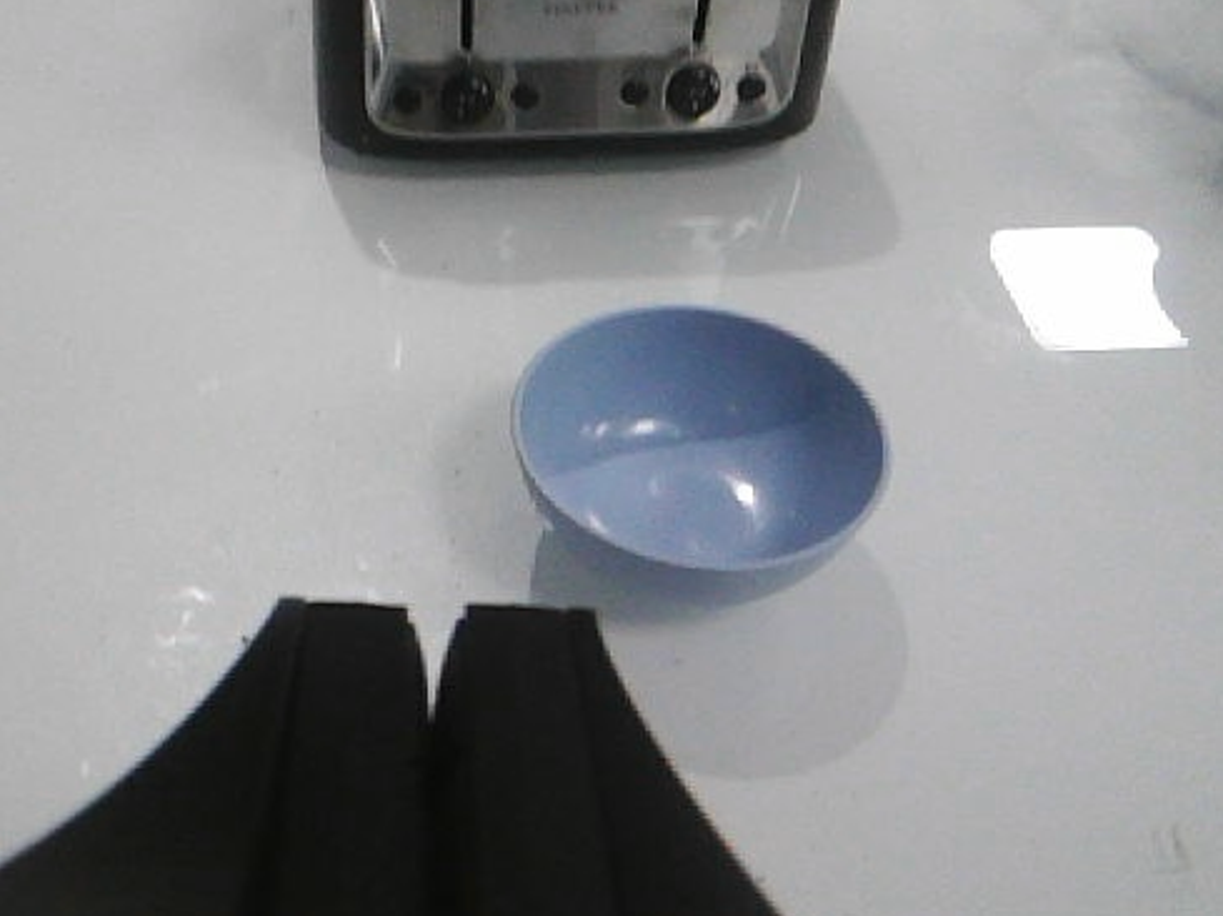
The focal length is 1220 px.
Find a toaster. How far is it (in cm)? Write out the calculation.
Pixel: (498, 8)
Endpoints: (316, 11), (834, 11)
Apparent size = 834 - 316 = 518 px
Physical size ≈ 25.6 cm
Depth = focal length * physical size / apparent size = 1220 * 25.6 / 518 = 60.3 cm
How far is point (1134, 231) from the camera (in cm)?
61.2
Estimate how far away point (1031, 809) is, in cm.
40.2
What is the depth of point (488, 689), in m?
0.101
